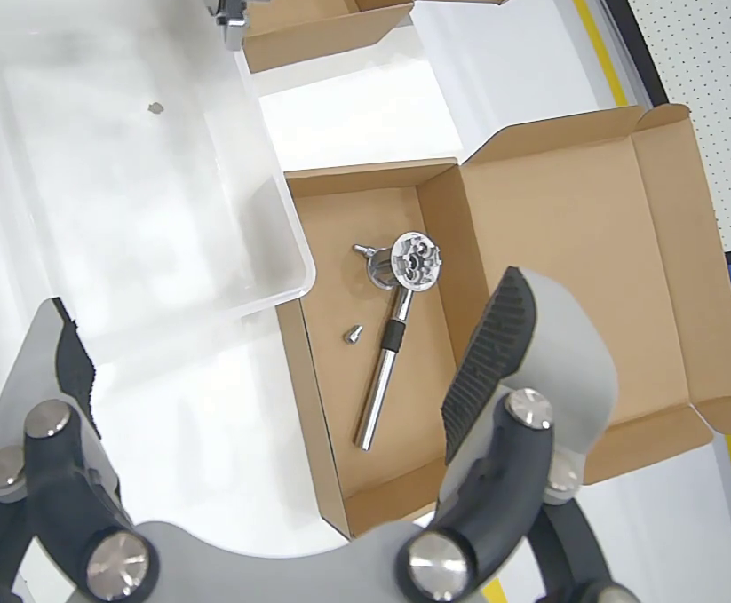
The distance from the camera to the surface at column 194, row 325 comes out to 37.0 cm.
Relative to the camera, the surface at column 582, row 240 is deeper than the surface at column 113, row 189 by 15.5 cm.
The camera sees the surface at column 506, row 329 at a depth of 9.6 cm.
